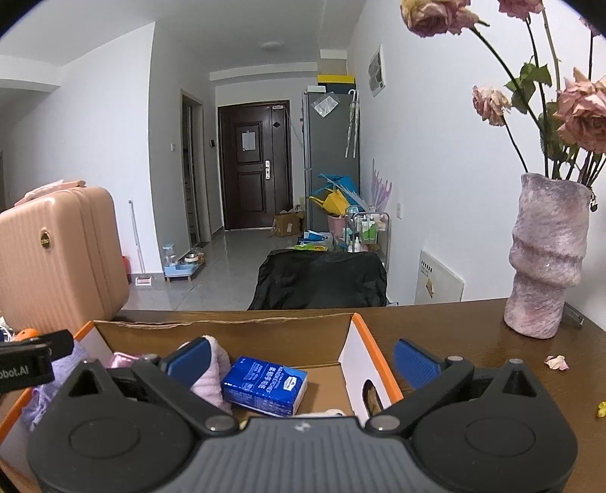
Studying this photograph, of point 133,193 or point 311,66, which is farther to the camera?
point 311,66

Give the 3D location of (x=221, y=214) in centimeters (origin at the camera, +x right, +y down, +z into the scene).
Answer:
(-135.7, -97.5, 442.6)

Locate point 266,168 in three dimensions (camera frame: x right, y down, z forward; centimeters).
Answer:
(-59.3, -169.7, 429.2)

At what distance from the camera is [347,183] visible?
2312 mm

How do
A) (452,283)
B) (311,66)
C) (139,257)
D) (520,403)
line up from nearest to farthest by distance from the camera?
(520,403)
(452,283)
(139,257)
(311,66)

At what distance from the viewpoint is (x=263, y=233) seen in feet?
14.340

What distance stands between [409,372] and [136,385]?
110mm

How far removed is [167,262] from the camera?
263.2cm

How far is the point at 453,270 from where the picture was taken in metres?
1.001

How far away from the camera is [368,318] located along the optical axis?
426 millimetres

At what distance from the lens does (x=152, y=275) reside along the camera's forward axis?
8.454ft

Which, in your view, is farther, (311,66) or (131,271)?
(311,66)

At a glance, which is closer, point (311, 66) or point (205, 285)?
point (205, 285)

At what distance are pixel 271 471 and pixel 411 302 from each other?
5.042ft

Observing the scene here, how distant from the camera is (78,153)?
6.673 ft

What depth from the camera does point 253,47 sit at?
2739 millimetres

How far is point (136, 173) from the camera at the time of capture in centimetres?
218.2

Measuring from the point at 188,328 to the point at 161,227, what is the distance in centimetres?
266.1

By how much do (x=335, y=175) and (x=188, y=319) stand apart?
227.3cm

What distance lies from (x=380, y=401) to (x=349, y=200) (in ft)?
7.556

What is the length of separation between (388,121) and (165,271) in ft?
7.764

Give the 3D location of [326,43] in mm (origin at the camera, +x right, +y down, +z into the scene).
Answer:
(271, -2729, 2509)

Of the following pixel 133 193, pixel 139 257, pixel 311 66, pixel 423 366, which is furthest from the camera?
pixel 311 66
